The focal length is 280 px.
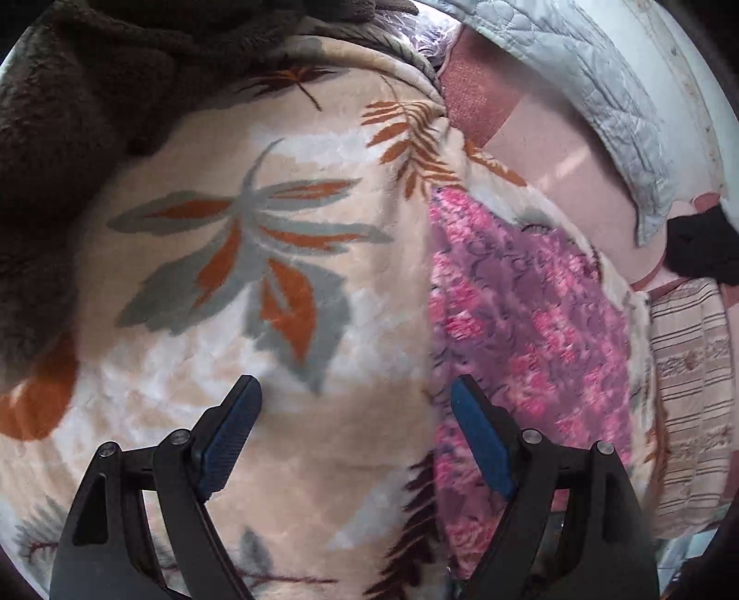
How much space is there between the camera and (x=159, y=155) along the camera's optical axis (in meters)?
0.137

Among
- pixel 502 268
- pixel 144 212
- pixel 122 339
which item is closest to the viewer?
pixel 122 339

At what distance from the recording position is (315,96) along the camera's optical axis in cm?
20.0

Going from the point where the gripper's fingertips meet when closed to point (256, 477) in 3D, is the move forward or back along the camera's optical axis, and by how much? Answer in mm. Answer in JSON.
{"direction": "back", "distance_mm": 27}

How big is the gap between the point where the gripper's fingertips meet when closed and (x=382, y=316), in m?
0.041

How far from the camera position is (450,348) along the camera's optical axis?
15.8 cm

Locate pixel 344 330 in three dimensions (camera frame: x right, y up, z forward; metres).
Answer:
(-0.008, -0.015, 0.144)

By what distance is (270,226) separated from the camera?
152 millimetres

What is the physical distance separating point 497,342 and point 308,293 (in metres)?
0.137

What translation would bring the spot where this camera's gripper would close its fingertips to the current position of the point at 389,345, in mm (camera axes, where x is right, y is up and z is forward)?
(17, 10, 24)

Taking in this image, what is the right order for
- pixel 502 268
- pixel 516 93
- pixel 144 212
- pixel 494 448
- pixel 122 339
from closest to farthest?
pixel 494 448 → pixel 122 339 → pixel 144 212 → pixel 502 268 → pixel 516 93

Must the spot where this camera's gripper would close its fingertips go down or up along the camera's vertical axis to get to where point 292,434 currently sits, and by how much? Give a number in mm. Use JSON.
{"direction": "down", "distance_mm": 26}

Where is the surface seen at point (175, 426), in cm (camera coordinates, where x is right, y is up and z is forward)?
(-8.5, -5.8, 10.0)

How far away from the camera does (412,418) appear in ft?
0.482

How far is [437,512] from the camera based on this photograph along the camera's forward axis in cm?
12.8

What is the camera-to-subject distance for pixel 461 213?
204 millimetres

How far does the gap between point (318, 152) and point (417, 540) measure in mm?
263

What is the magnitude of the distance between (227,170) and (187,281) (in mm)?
79

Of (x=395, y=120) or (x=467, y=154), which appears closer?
(x=395, y=120)

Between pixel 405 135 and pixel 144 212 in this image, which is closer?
pixel 144 212

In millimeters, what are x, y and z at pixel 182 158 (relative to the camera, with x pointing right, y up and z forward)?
(-119, 96, 144)

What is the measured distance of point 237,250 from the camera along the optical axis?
0.140 meters

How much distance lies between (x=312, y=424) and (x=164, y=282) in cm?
10.3

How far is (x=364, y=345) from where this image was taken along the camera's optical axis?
0.480 feet

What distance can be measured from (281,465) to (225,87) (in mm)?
273

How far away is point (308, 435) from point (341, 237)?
0.363ft
